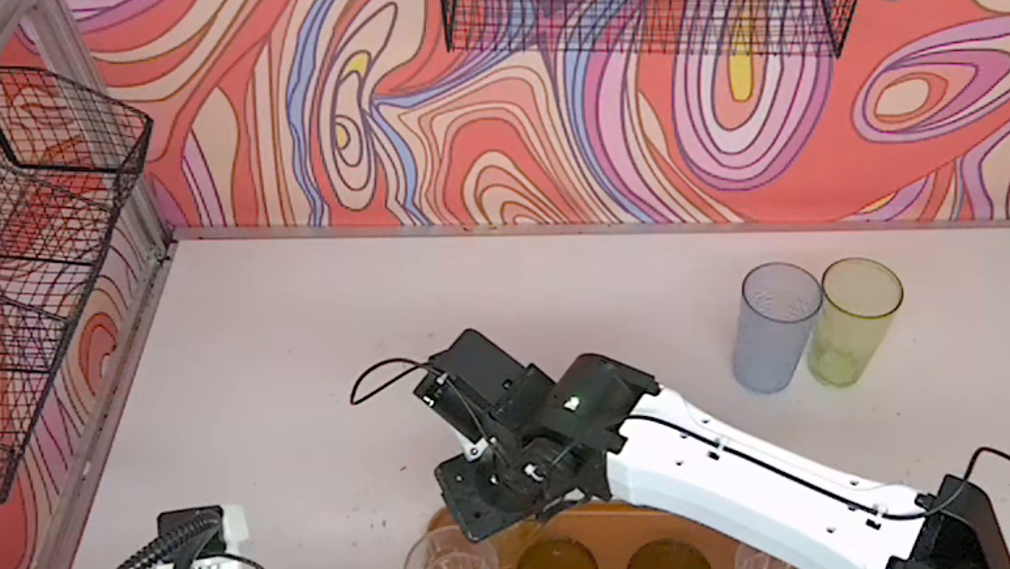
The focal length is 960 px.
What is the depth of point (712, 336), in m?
1.12
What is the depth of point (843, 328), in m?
0.97
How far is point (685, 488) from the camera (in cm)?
56.5
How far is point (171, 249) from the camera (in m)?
1.23
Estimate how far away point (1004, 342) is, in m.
1.12
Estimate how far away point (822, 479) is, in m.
0.54
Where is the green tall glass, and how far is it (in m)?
(860, 296), 0.983 m
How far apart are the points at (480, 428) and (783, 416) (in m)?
0.52
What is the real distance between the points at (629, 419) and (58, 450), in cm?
75.9
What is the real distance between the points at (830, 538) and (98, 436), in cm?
89.2
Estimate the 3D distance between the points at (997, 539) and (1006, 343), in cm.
65.5
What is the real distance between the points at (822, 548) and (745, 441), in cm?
7.6
